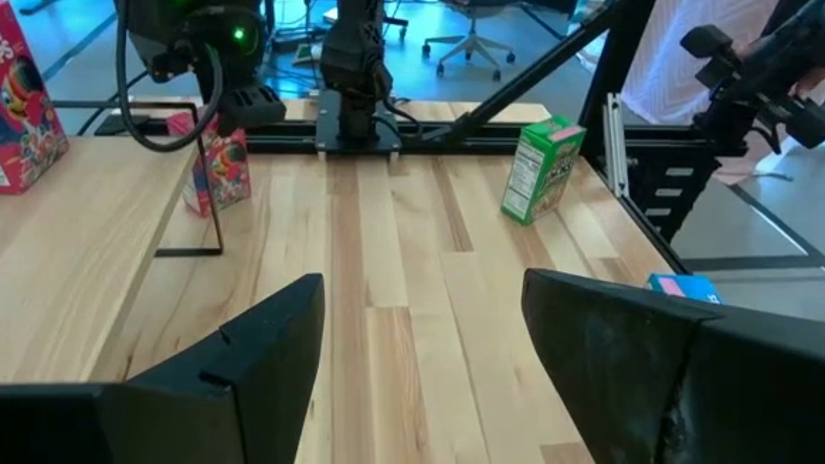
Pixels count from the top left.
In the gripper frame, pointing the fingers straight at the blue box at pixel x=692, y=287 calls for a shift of 0.229 meters to the right and 0.117 meters down.
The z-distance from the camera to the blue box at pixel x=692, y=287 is 0.349 meters.
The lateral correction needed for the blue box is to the right.
